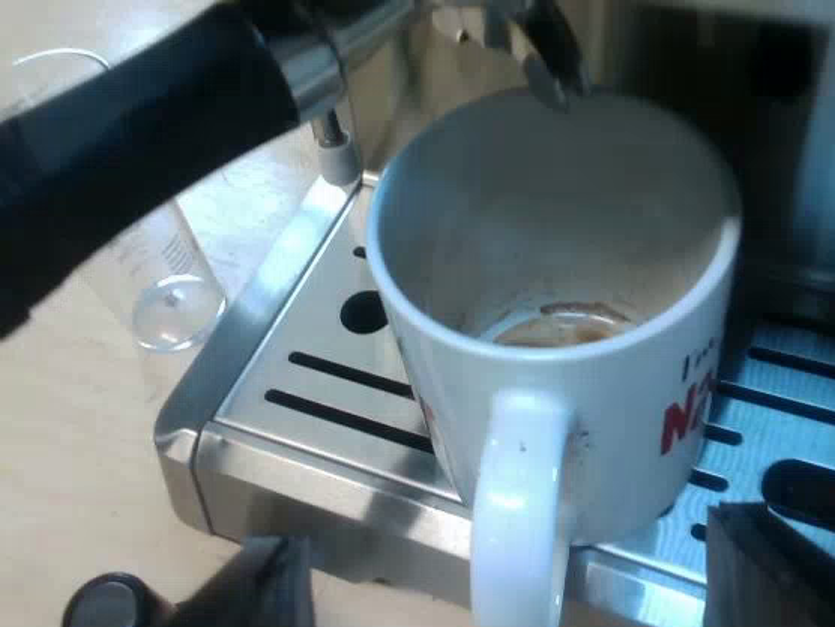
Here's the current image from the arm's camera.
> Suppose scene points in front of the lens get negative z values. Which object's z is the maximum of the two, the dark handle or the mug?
The dark handle
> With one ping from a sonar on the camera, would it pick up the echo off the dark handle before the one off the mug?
Yes
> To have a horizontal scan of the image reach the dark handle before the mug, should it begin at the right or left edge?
Left
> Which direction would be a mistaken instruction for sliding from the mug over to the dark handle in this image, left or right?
Right
